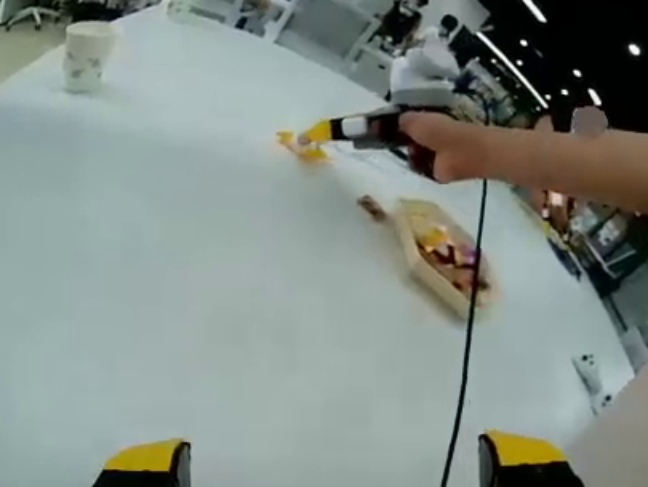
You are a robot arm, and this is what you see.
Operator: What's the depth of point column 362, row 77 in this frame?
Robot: I'd estimate 107.8 inches.
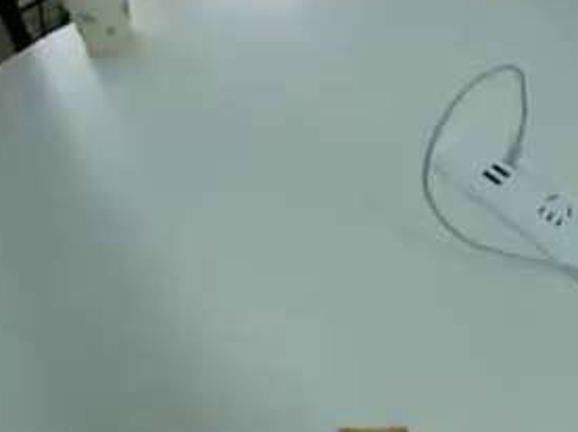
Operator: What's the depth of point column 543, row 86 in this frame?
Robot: I'd estimate 12.2 inches.
